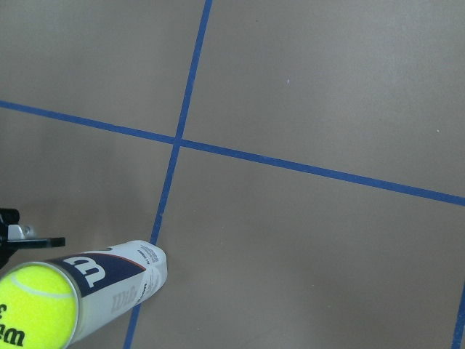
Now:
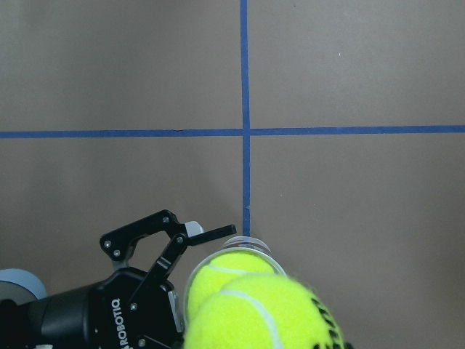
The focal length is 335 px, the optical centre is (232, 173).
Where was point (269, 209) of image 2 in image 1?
[180, 221]
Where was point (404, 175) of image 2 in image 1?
[317, 220]
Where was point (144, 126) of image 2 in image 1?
[87, 115]
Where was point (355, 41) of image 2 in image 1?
[307, 70]
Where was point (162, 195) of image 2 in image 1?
[88, 184]
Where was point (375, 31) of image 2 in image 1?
[330, 64]
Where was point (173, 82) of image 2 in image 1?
[122, 78]
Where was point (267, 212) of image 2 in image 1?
[177, 223]
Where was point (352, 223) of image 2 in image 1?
[253, 254]
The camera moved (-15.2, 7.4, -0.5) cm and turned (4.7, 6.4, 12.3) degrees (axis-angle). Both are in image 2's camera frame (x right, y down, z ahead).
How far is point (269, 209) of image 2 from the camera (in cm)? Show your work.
In image 1: (180, 221)
Lens distortion: small
Without the rotation = (180, 221) rotated by (-4.7, -6.4, -12.3) degrees = (155, 265)
Parallax in x = 155 − 269 = -114 px
Pixels from centre = 155 − 232 = -77 px
Depth = (focal length × move right − pixels from centre × move ahead) / parallax = (335 × (-15.2) − (-77) × (-0.5)) / (-114) = (-5092 − 38.5) / (-114) = -5130.5 / (-114) = 45.0 cm
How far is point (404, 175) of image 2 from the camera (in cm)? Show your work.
In image 1: (317, 220)
Lens distortion: small
Without the rotation = (317, 220) rotated by (-4.7, -6.4, -12.3) degrees = (290, 232)
Parallax in x = 290 − 404 = -114 px
Pixels from centre = 290 − 232 = 58 px
Depth = (focal length × move right − pixels from centre × move ahead) / parallax = (335 × (-15.2) − 58 × (-0.5)) / (-114) = (-5092 − (-29)) / (-114) = -5063 / (-114) = 44.4 cm
